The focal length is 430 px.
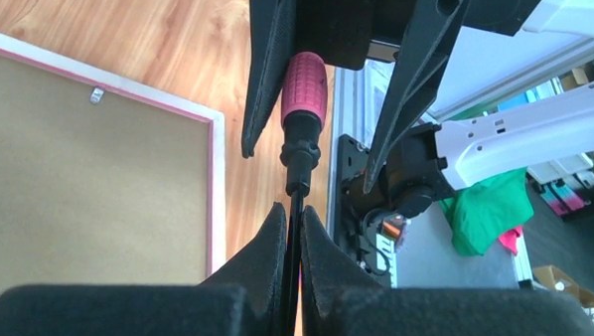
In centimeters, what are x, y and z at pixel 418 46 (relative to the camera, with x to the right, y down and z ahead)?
(4.8, -4.8, 16.7)

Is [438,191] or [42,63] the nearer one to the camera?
[42,63]

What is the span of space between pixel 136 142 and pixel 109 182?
48mm

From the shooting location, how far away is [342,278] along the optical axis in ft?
0.27

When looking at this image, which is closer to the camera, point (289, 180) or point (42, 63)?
point (289, 180)

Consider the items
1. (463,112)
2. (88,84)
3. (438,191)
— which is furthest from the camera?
(463,112)

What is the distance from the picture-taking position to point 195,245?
387 millimetres

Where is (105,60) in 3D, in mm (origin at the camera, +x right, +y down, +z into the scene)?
(-183, -103, 403)

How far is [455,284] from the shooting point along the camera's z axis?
2.219 ft

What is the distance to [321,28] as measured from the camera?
218 millimetres

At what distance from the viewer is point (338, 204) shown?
553 mm

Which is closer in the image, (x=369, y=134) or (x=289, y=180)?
(x=289, y=180)

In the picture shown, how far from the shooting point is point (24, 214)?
0.30 meters

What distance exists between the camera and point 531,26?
0.937 feet

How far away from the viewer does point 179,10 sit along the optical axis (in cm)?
49.3

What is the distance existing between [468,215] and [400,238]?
0.18 m

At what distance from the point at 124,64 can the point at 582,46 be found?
638 millimetres

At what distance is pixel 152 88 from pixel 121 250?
158 mm

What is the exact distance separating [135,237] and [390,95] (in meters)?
0.26

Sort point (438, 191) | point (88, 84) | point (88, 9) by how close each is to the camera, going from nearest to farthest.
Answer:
point (88, 84) < point (88, 9) < point (438, 191)

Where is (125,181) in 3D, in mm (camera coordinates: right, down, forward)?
(-145, 11, 363)

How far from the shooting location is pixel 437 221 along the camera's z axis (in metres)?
0.71

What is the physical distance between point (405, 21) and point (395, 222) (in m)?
0.43
